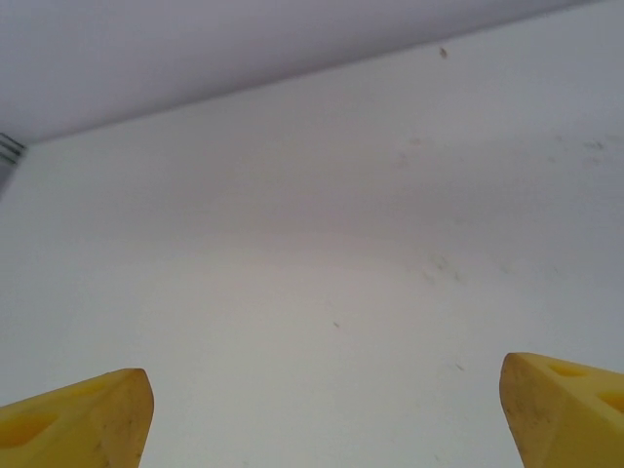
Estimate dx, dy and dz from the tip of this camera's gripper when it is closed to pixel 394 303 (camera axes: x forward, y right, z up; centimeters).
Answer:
(21.9, 6.5, -2.2)

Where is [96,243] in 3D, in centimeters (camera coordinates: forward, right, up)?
(50.2, -28.9, -1.3)

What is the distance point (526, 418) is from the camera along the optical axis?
3.28 inches

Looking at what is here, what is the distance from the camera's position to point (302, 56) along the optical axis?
0.487 meters

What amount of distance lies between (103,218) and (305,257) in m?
0.322

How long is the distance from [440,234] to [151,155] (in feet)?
1.378

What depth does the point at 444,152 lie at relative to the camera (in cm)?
35.9

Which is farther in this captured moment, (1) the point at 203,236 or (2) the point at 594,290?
(1) the point at 203,236

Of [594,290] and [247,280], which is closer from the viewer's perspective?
[594,290]

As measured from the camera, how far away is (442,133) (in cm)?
37.0

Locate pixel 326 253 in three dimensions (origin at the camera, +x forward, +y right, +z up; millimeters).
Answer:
(359, 11, -20)

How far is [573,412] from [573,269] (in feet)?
0.815

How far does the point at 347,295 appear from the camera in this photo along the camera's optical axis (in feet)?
1.089

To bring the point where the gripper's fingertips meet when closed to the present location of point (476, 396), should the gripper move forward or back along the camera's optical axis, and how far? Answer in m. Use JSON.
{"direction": "forward", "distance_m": 0.167}

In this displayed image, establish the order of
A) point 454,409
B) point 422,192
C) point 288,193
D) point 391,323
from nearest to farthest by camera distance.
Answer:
point 454,409
point 391,323
point 422,192
point 288,193

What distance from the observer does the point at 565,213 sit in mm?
292

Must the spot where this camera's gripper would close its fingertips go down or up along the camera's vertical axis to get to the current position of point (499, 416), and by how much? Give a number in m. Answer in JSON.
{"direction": "down", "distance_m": 0.086}

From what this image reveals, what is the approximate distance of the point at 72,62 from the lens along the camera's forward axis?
0.540m

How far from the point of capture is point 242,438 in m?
0.307

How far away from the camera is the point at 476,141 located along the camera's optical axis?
35.1 centimetres

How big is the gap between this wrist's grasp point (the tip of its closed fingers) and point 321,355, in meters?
0.233

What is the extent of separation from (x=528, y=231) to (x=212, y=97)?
46.9cm

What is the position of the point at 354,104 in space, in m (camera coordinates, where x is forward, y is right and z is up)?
(0.433, 0.046, 0.146)

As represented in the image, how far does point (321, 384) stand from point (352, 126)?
268 mm

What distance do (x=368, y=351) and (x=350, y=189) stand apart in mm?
159

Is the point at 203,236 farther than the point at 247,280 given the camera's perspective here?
Yes

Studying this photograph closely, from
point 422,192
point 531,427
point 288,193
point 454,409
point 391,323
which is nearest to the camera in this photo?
point 531,427
